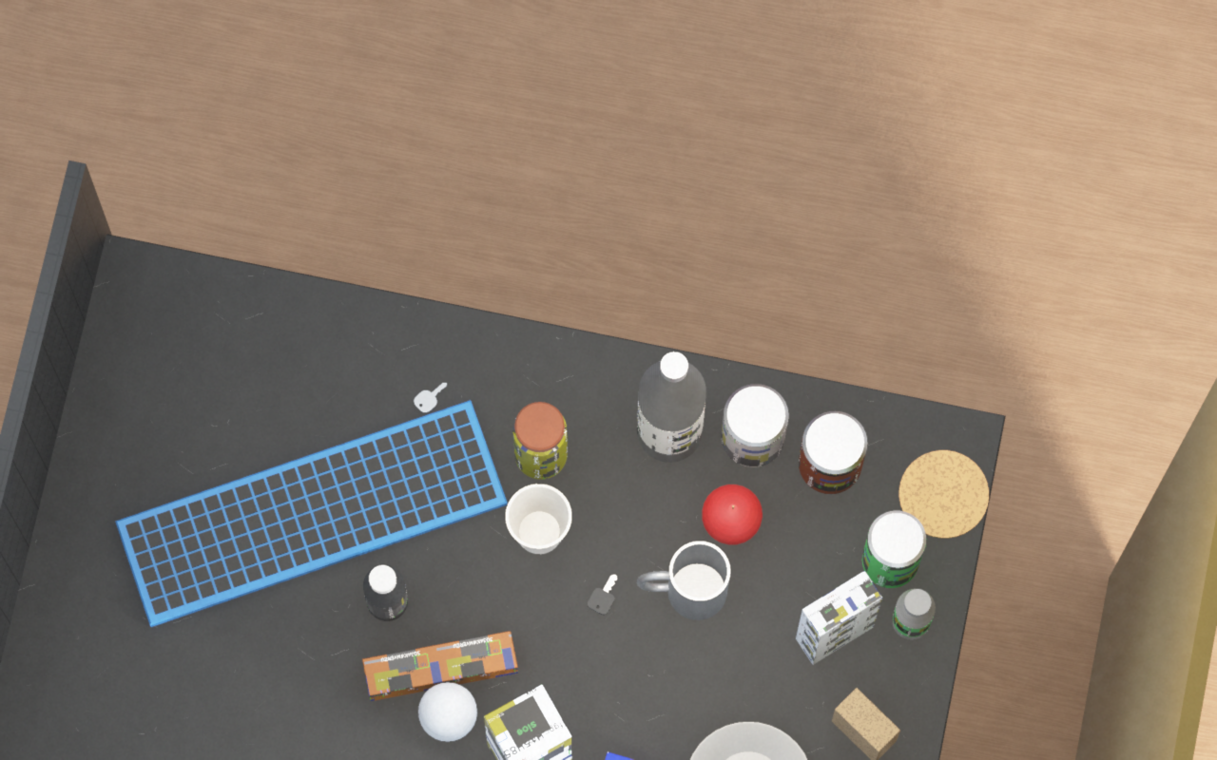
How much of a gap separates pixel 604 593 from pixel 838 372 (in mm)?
946

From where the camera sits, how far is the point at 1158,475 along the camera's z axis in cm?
600.2

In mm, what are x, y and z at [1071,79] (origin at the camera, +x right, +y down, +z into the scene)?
(632, -411, 6140)

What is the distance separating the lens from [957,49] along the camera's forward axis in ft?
20.178

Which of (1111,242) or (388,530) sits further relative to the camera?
(1111,242)

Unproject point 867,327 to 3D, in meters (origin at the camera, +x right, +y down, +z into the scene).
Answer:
(0.349, -0.071, 6.051)

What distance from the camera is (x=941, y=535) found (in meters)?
5.199

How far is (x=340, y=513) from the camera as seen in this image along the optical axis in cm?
518.9

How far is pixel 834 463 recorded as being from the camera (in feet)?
16.768

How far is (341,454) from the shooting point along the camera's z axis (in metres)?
5.207

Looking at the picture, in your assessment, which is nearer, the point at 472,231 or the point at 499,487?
the point at 499,487

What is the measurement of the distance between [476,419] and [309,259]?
910 mm

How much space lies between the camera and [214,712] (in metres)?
5.148

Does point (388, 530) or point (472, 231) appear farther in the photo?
point (472, 231)

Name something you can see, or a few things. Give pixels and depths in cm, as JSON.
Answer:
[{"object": "ball", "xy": [447, 712], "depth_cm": 508.2}, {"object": "key", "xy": [428, 399], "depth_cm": 523.8}]

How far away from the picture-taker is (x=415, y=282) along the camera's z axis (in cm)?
606.4

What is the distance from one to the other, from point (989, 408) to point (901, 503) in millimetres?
839

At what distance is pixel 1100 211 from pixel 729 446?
1.100 meters
